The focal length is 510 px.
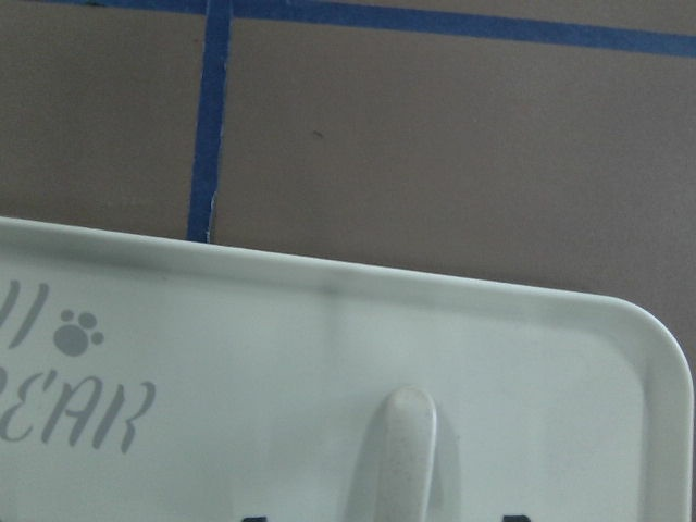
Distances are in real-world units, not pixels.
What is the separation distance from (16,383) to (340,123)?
0.480ft

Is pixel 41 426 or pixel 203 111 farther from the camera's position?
pixel 203 111

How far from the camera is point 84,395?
17.2cm

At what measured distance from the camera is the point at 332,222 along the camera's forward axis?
0.617 feet

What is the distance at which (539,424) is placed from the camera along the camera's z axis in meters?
0.181

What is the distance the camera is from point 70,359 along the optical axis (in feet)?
0.568

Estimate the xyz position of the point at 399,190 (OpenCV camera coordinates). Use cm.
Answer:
(1.9, -2.8, 19.2)

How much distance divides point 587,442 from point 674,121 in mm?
133

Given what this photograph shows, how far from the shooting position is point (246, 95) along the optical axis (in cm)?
19.2

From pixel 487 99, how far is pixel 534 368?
0.344 feet

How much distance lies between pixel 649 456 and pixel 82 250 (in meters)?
0.214

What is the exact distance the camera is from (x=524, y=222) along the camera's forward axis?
194 mm

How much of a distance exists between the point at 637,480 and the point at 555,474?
30 millimetres

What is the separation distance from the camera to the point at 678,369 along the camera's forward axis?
7.25 inches

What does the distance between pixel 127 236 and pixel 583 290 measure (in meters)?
0.168

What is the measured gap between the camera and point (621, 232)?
7.74 inches

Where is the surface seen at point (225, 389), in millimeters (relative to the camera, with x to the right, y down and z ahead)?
(-43, 44, 176)

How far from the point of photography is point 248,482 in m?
0.172

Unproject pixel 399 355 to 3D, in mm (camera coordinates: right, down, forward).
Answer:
(18, 33, 181)
